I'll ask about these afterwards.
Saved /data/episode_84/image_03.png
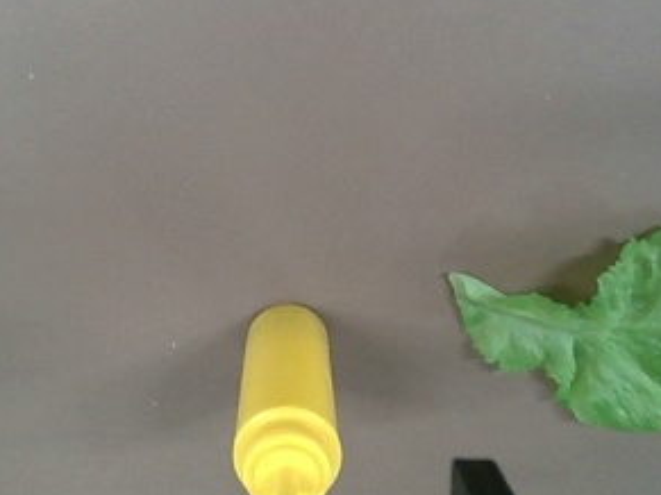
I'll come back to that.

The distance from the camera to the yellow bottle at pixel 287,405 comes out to thirty-nine centimetres.
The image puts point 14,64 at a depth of forty-seven centimetres.
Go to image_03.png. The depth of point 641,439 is fifty-six centimetres.
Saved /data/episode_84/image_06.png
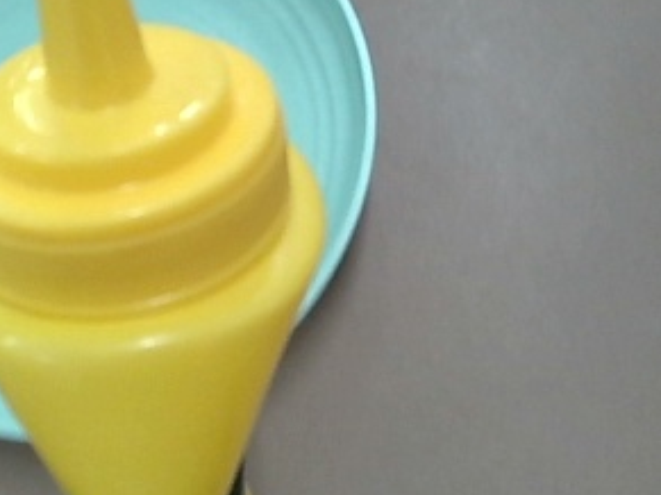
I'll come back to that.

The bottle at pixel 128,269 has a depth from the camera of nine centimetres.
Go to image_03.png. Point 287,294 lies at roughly fifty-two centimetres from the camera.
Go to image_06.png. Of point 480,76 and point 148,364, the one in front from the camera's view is point 148,364.
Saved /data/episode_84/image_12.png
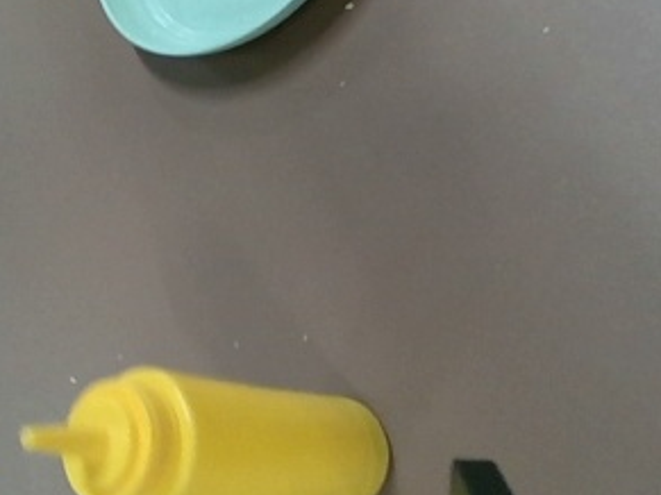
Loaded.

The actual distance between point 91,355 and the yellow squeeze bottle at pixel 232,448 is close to twenty-three centimetres.
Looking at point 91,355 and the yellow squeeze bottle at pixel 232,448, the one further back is point 91,355.
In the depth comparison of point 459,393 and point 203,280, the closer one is point 459,393.
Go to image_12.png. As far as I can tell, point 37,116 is fifty-six centimetres from the camera.
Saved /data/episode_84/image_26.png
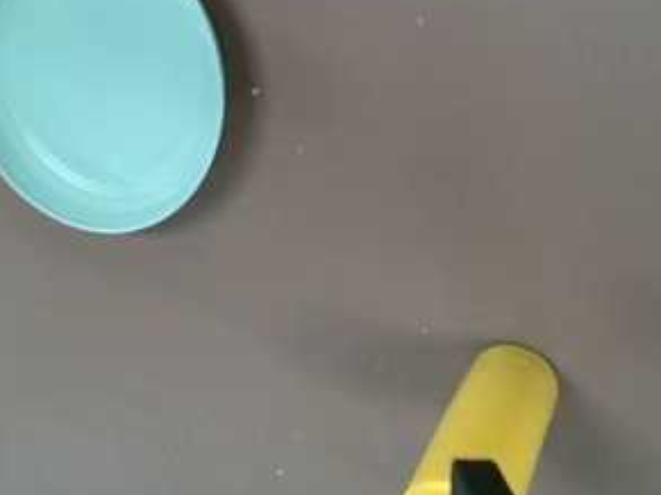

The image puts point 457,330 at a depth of fifty-one centimetres.
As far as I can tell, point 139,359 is sixty-one centimetres from the camera.
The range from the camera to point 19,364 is sixty-six centimetres.
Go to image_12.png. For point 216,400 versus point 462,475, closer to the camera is point 462,475.
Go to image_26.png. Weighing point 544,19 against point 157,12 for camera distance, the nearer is point 544,19.
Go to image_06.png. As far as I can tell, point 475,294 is twenty-nine centimetres from the camera.
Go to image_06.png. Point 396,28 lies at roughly thirty-one centimetres from the camera.
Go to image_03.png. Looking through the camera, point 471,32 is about forty-eight centimetres away.
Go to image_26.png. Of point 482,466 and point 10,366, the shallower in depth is point 482,466.
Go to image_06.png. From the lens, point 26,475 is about twenty-nine centimetres away.
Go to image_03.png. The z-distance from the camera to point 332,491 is fifty-six centimetres.
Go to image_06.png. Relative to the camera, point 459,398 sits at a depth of twenty-eight centimetres.
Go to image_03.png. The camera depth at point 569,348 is fifty-two centimetres.
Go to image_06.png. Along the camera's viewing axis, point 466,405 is twenty-eight centimetres out.
